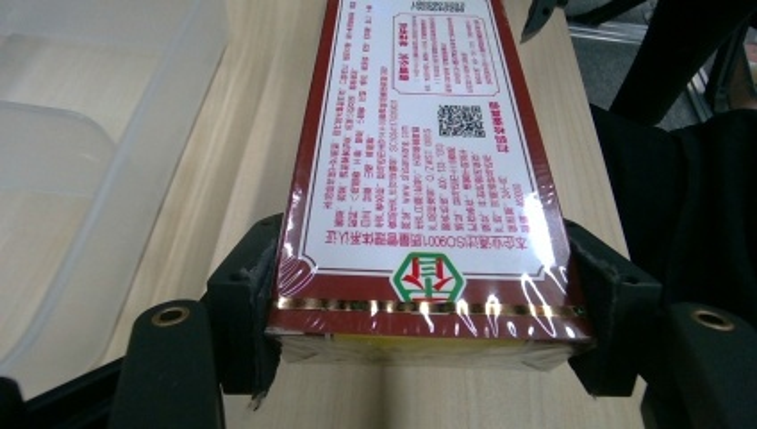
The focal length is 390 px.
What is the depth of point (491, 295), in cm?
7.6
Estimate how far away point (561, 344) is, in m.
0.073
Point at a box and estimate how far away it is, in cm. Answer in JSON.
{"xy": [424, 254], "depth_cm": 8.0}
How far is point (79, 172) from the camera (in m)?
0.160
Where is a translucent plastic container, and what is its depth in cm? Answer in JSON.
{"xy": [109, 61], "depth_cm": 22.4}
